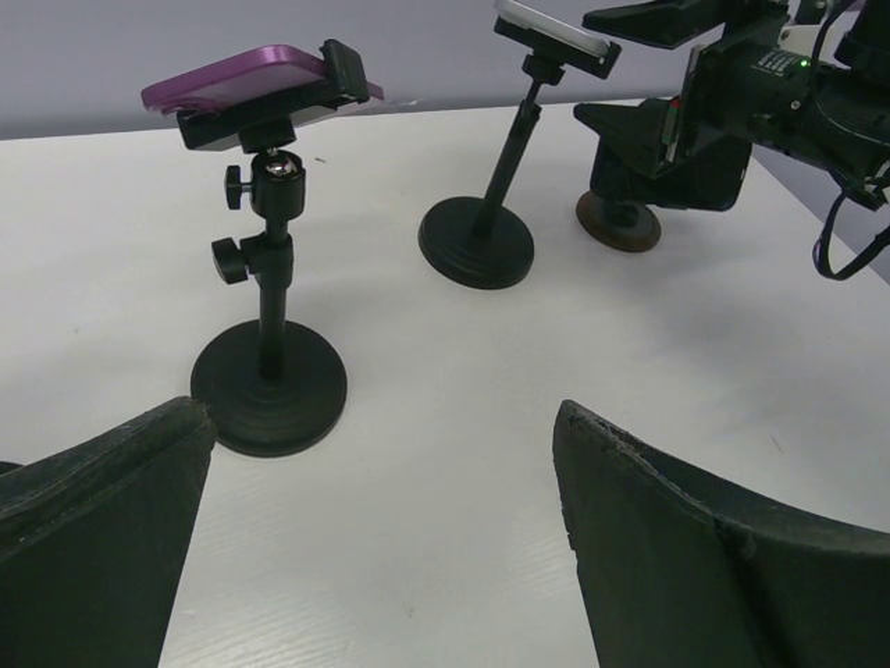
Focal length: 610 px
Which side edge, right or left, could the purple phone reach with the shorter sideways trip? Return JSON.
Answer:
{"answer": "left"}
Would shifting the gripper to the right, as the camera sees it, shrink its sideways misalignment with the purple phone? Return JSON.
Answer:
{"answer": "no"}
